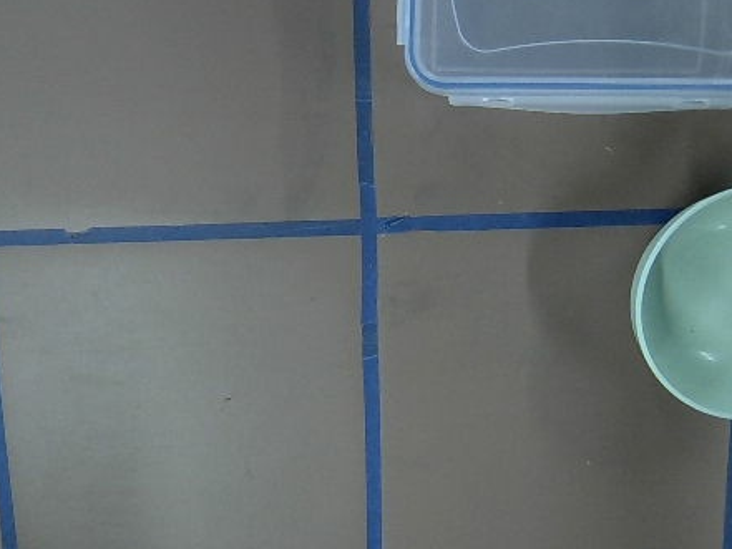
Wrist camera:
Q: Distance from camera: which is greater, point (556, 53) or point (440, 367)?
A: Point (440, 367)
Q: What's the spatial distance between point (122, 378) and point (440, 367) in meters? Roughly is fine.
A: 0.21 meters
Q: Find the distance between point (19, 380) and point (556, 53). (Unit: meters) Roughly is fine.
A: 0.38 meters
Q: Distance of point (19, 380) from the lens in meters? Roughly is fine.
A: 0.49 meters
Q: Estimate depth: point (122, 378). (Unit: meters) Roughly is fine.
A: 0.49 meters
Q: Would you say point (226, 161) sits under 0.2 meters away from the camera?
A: No
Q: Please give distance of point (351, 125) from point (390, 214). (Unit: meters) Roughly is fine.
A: 0.06 meters
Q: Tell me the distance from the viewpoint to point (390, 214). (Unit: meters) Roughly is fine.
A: 0.49 meters
